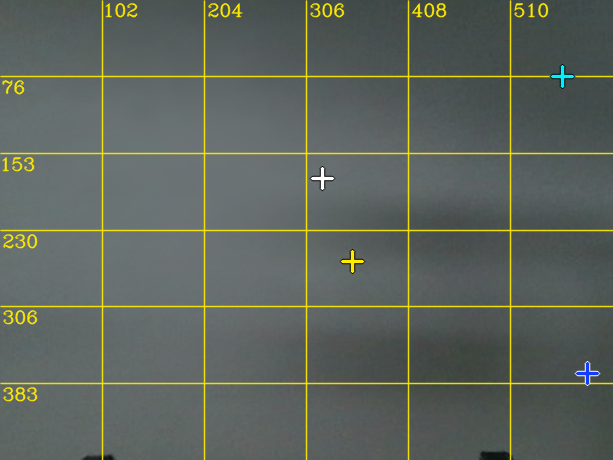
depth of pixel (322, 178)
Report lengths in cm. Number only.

38.0

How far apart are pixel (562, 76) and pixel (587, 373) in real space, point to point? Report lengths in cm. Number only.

19.0

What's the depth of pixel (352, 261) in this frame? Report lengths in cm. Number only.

38.6

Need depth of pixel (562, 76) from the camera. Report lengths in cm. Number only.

36.4

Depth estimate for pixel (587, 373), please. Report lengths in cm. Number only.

39.0

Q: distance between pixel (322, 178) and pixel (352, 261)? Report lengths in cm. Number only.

5.5

